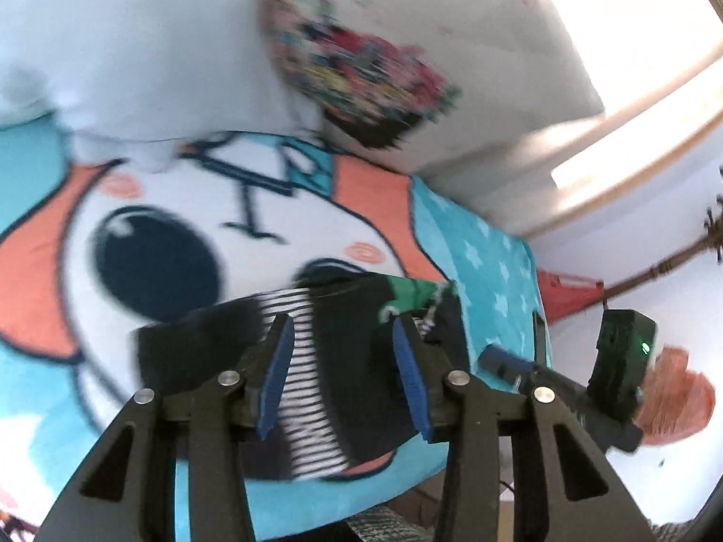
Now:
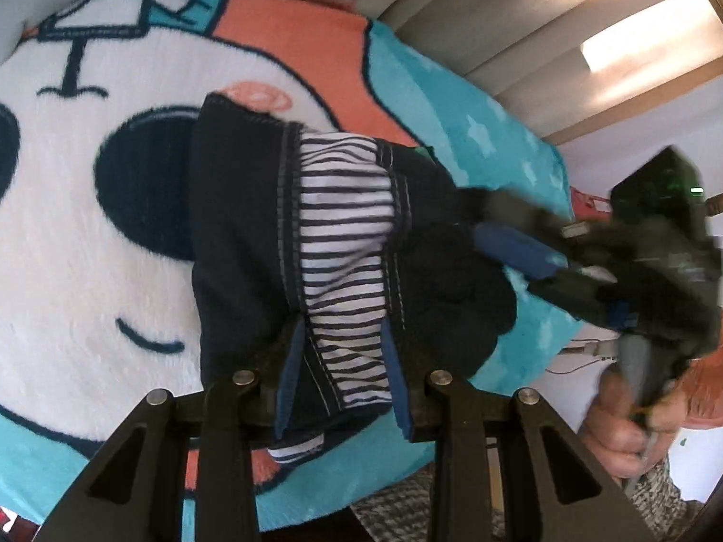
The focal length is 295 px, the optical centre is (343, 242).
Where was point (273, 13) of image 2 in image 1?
[362, 180]
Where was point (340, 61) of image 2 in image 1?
[400, 220]
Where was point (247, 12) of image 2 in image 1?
[348, 180]
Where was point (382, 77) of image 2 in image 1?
[421, 226]
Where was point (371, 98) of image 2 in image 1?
[417, 245]
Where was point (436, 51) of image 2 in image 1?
[446, 188]
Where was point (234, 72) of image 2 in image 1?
[352, 234]
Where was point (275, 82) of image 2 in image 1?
[372, 241]
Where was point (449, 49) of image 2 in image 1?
[455, 186]
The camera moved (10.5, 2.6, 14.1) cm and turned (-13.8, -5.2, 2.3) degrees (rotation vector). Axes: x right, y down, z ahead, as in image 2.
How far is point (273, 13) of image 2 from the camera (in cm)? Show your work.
Same point in image 1: (362, 180)
Lens distortion: too large to triangulate
Depth by eye: about 17.7 cm
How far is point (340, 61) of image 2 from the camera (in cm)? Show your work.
Same point in image 1: (400, 220)
Lens distortion: too large to triangulate
Depth by eye: about 20.3 cm
